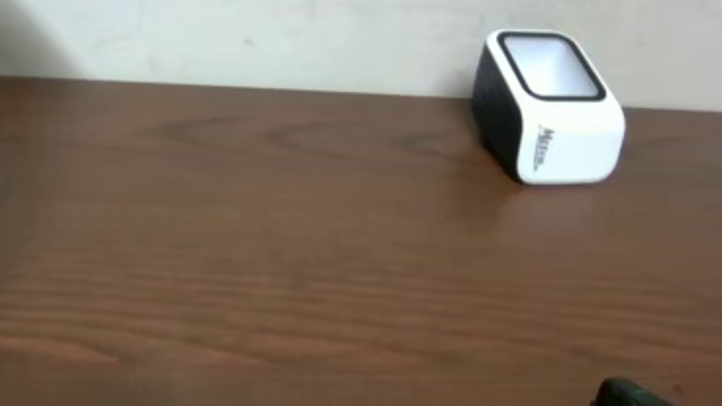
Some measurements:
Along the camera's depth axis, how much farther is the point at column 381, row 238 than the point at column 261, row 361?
The point at column 381, row 238 is farther by 10.3 cm.
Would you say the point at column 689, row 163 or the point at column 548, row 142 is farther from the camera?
Looks like the point at column 689, row 163.
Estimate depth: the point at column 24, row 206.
The camera is 39.9 cm from the point at column 24, row 206.
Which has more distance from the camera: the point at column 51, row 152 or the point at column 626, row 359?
The point at column 51, row 152 is farther.
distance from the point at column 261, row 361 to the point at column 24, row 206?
Best guess: 20.3 cm.
